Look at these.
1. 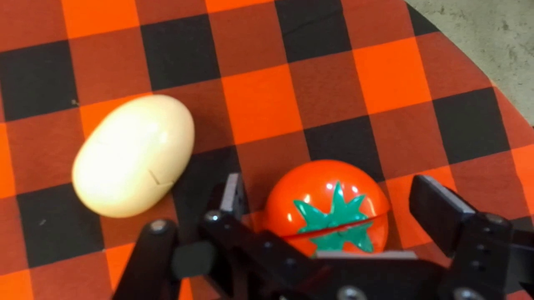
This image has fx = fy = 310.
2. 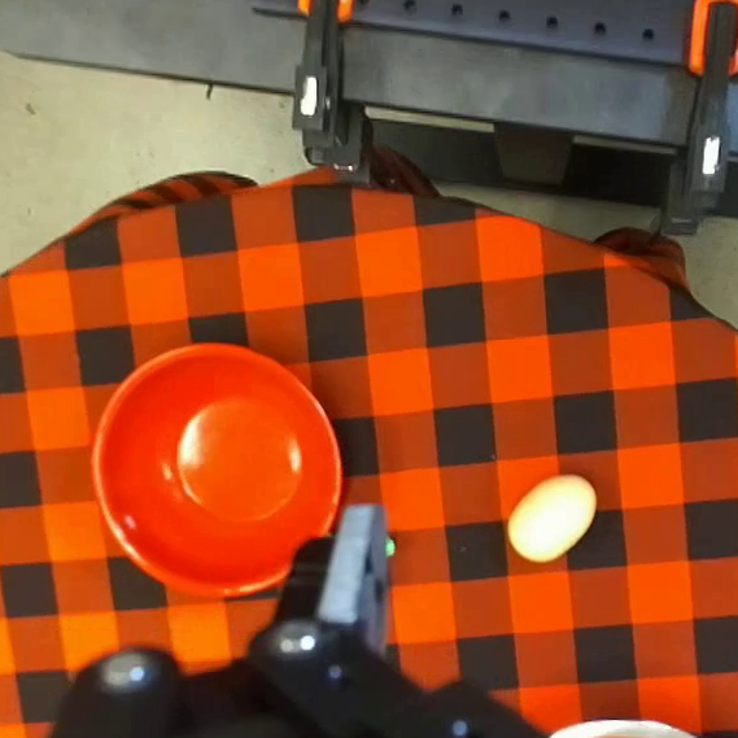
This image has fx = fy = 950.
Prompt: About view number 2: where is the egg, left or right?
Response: right

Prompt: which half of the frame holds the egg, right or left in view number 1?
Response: left

